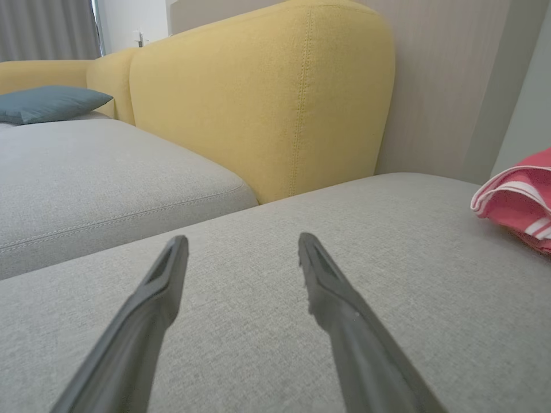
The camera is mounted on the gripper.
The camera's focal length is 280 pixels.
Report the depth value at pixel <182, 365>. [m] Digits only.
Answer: 0.146
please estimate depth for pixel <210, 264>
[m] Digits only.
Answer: 0.237
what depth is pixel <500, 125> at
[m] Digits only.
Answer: 0.633
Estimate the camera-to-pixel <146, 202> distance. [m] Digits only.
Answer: 0.445
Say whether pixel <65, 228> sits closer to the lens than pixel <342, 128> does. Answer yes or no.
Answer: Yes.
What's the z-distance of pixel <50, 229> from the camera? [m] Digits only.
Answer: 0.357
